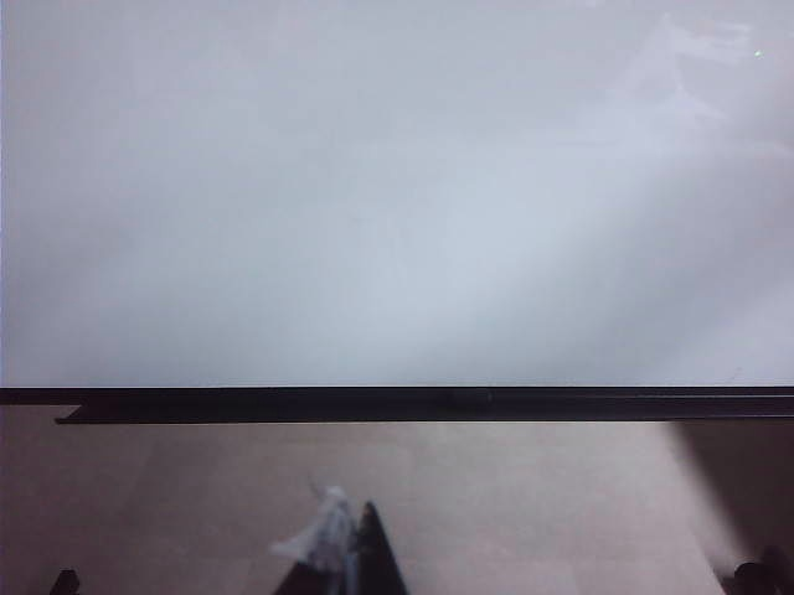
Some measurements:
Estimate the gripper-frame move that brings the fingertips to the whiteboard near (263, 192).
You'd move 3.6 inches to the left, 1.7 inches down and 12.0 inches forward.
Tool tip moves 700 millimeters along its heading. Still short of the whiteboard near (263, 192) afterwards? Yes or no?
No
